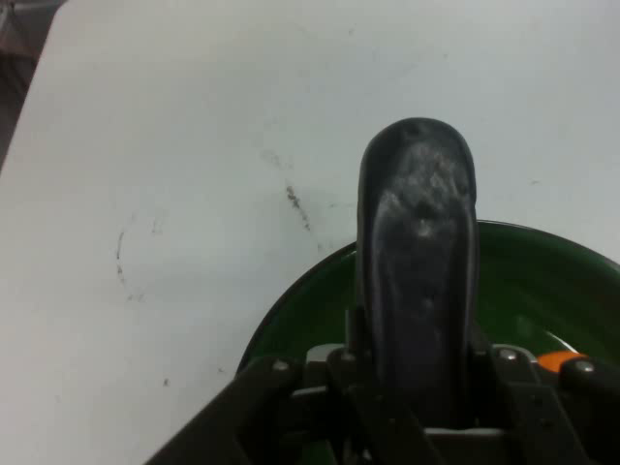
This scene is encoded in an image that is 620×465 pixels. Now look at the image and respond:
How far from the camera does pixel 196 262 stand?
359 mm

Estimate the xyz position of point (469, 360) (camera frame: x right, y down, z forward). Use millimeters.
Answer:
(42, 34, 155)

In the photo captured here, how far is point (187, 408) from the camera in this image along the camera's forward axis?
30.7cm

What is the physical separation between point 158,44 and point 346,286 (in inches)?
11.60

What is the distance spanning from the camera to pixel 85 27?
515 mm

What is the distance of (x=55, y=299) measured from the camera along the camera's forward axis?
1.169ft

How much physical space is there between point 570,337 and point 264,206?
19.1 cm

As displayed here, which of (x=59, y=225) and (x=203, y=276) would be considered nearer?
(x=203, y=276)

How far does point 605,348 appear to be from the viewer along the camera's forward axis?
0.286m

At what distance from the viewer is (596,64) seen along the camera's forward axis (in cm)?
41.1

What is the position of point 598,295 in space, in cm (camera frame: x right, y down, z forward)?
(13.9, 3.1, 28.5)

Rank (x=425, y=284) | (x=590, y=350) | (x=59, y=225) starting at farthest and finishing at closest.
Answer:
1. (x=59, y=225)
2. (x=590, y=350)
3. (x=425, y=284)

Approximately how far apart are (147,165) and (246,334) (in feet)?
0.509

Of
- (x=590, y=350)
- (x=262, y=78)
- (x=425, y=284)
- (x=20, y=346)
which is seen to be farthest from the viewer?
(x=262, y=78)

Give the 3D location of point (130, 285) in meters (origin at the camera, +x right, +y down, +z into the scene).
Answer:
(-0.109, 0.032, 0.355)

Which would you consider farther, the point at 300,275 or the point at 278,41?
the point at 278,41

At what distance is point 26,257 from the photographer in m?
0.378

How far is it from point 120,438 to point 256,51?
11.93 inches

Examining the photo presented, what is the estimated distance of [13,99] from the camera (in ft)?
2.409

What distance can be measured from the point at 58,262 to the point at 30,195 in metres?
0.067

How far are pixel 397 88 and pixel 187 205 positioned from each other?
0.562 ft

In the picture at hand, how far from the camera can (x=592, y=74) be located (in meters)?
0.406
